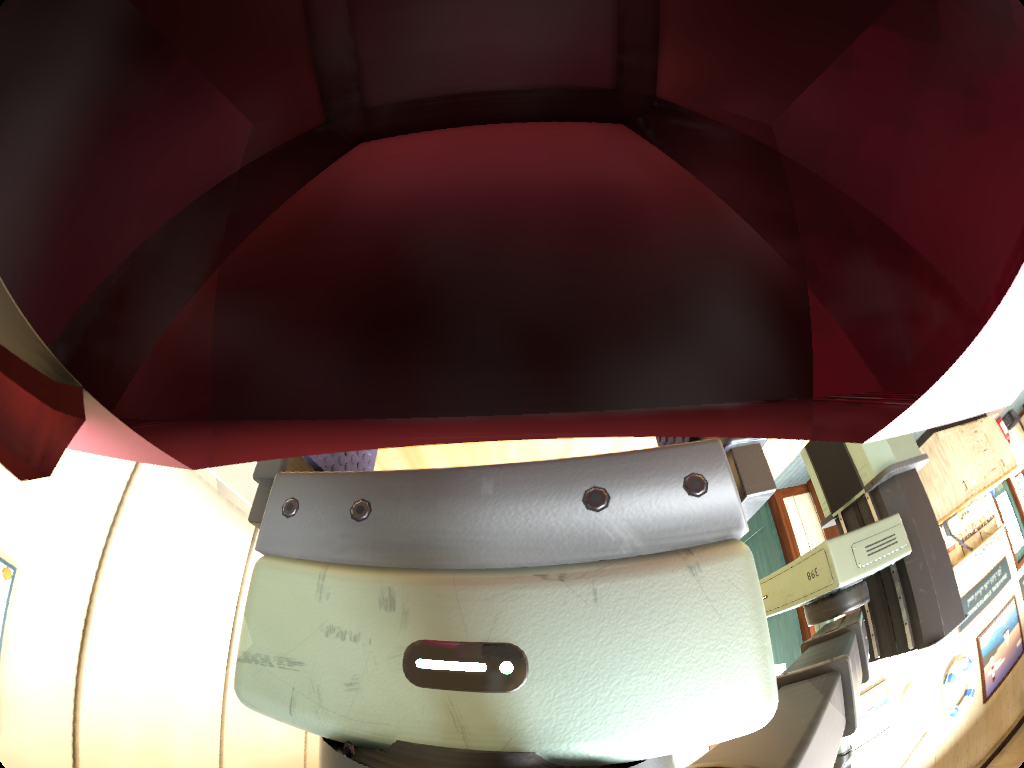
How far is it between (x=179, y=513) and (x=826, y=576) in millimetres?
900

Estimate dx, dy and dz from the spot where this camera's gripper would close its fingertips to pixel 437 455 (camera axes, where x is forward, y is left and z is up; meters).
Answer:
(0.205, 0.063, -0.079)

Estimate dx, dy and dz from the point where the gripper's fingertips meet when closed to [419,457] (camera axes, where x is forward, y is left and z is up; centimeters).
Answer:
(20.8, 8.0, -8.2)

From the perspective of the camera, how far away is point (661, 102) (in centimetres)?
9.7

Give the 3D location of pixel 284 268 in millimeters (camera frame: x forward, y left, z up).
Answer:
(50, 35, 18)

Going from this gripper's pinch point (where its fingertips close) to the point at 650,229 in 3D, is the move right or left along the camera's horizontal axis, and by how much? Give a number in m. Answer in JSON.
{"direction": "right", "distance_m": 0.024}

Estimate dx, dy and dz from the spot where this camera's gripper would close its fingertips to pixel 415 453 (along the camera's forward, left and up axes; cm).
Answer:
(20.3, 8.3, -7.7)

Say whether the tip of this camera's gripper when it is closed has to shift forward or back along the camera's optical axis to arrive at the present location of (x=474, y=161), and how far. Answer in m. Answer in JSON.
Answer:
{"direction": "back", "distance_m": 0.053}

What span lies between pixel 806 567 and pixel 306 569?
2.544 ft

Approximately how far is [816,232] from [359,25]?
0.154 metres

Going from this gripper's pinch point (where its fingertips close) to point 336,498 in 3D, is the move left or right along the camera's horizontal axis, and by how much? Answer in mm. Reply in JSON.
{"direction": "left", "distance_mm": 31}

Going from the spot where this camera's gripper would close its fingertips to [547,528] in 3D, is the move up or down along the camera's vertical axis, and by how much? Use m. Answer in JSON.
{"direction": "down", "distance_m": 0.038}

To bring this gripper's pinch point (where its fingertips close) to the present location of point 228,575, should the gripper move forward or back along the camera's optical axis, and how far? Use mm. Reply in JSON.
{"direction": "forward", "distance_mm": 189}

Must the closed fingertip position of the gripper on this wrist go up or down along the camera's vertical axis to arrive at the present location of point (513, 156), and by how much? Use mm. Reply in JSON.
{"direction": "up", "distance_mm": 38}

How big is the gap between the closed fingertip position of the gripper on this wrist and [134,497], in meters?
0.363

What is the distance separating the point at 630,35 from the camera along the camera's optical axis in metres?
0.091

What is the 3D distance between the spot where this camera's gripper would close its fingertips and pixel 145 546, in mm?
379

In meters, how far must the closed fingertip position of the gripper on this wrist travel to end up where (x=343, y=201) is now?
0.074

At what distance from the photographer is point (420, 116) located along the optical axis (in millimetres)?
114

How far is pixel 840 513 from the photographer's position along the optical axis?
63.5 centimetres
